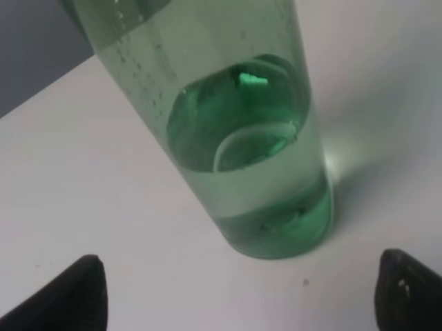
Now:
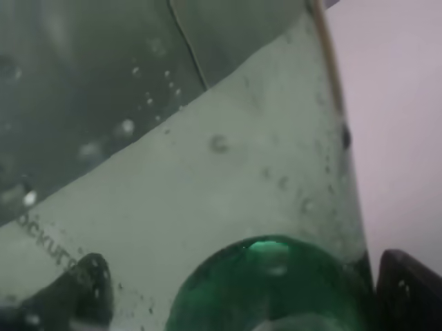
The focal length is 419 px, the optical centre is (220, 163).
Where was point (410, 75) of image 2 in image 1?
out of view
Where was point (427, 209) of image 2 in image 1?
[380, 64]
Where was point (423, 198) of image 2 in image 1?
[379, 57]
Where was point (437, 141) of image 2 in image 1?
[398, 13]
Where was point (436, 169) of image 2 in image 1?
[394, 35]
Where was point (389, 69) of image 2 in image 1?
out of view
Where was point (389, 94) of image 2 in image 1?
out of view
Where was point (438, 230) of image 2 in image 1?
[386, 79]
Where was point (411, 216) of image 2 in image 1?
[368, 70]
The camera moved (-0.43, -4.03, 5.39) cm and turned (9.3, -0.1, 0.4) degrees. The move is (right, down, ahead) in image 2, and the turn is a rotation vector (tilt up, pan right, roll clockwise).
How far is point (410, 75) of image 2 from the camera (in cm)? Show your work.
Same point in image 1: out of view, so can't triangulate
Estimated depth ≈ 29.3 cm
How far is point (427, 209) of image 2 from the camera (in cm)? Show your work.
Same point in image 1: (380, 64)
Lens distortion: small
Corrected for the turn = (380, 64) rotated by (-9.3, 0.1, -0.4) degrees = (376, 133)
Shift in y = 133 − 209 = -76 px
Pixels from centre = 133 − 163 = -30 px
Depth = (focal length × move down − pixels from centre × move ahead) ÷ shift = (419 × (-4.03) − (-30) × 5.39) ÷ (-76) = (-1688.57 − (-161.7)) ÷ (-76) = -1526.87 ÷ (-76) = 20.1 cm
